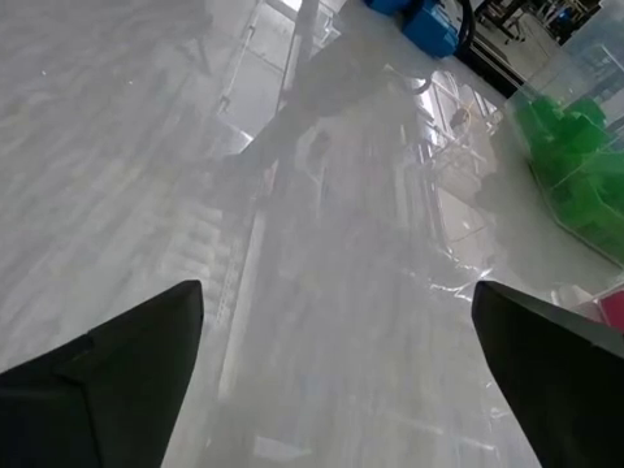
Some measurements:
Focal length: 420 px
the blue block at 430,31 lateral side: Right
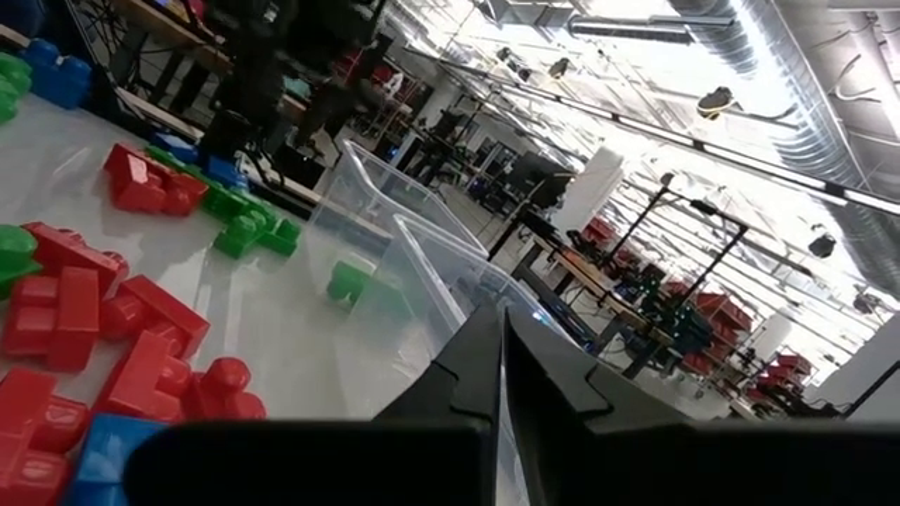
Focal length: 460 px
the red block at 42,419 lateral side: Left
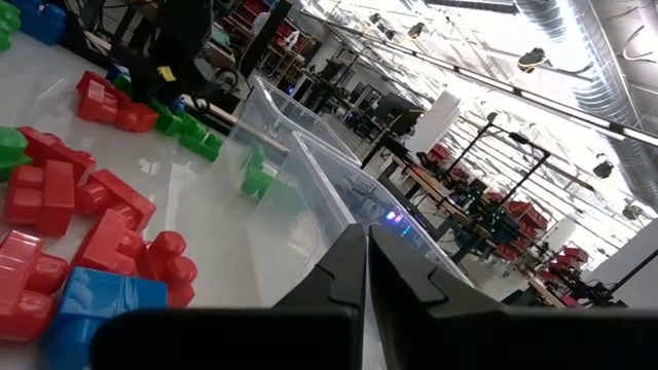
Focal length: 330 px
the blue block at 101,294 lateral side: Left
